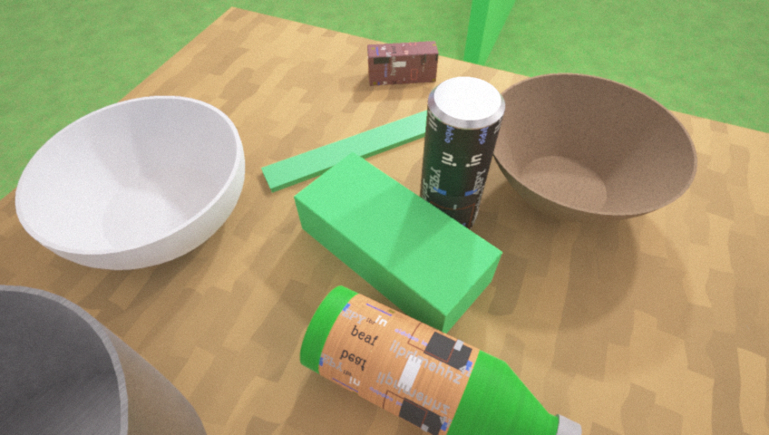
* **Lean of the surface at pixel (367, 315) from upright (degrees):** 71
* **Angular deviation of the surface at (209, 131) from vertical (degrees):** 23
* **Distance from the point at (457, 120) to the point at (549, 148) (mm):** 192
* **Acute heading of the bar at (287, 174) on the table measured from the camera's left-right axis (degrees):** 27
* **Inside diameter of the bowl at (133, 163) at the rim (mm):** 168
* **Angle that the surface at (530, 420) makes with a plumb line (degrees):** 63
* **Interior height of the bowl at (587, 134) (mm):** 66
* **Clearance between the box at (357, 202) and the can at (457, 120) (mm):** 4
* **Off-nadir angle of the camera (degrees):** 37
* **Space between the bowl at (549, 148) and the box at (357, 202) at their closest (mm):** 50
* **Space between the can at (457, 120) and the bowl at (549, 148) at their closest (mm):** 5
